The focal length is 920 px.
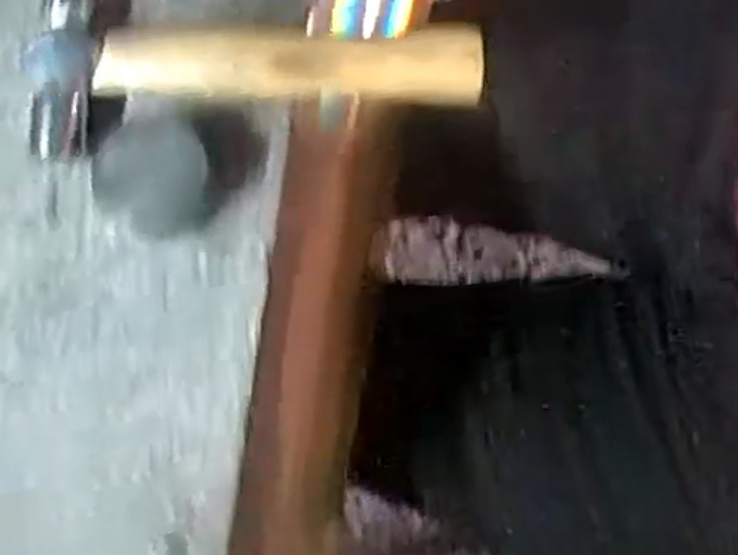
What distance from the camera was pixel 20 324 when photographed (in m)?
0.32

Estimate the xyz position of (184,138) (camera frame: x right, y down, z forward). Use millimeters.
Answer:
(-61, -47, 314)

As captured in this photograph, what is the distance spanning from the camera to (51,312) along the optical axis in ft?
1.04

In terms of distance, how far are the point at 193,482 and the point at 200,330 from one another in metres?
0.05

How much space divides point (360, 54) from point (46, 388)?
5.89 inches

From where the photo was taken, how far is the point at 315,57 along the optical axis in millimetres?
311

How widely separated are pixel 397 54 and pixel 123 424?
0.15 metres

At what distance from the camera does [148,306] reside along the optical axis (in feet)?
1.05

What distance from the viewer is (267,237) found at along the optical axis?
322 millimetres

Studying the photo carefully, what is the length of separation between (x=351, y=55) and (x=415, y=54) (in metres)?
0.02

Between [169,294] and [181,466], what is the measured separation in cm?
5.6

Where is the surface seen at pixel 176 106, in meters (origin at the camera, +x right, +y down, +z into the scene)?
(-0.064, -0.058, 0.314)

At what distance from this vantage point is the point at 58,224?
322 mm

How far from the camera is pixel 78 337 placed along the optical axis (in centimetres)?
31.8

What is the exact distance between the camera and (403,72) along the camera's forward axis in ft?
1.01

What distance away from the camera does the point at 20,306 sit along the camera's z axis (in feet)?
1.05

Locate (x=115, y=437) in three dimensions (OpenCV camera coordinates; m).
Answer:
(-0.081, 0.051, 0.313)
